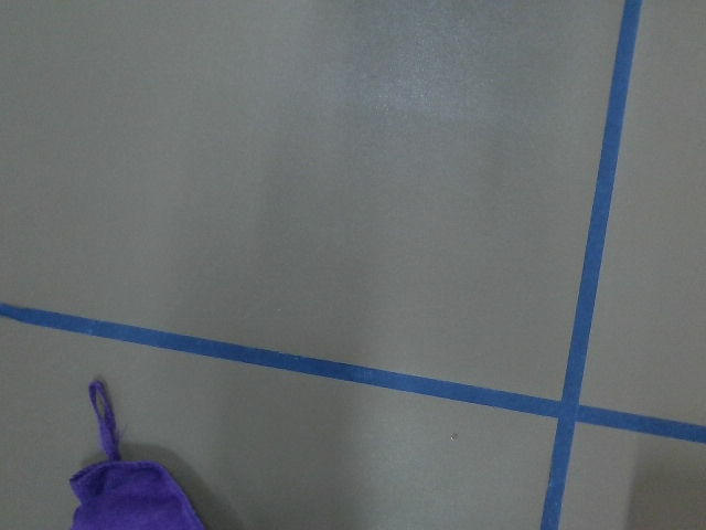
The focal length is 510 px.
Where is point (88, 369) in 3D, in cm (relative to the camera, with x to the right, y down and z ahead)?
(-16.2, 6.5, 31.1)

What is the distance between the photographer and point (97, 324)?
1.022ft

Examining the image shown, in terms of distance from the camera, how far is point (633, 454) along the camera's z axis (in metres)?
0.295

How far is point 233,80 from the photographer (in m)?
0.313

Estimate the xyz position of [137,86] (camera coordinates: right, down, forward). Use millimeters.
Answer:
(-134, -109, 315)

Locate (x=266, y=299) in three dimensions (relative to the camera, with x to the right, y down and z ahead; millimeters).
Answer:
(-53, 22, 308)

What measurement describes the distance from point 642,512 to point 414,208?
22.1 centimetres

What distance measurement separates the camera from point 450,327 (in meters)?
0.302

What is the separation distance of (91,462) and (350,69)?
0.940 ft

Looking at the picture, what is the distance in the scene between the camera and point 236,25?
1.031 ft

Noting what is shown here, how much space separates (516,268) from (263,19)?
216mm

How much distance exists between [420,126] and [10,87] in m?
0.258

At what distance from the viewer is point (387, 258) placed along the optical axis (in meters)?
0.305

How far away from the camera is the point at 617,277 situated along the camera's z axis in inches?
11.77

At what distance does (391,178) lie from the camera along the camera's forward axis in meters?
0.307

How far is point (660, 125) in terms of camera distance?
301 millimetres

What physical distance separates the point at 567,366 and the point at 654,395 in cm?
5.3

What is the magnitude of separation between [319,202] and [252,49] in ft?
0.340
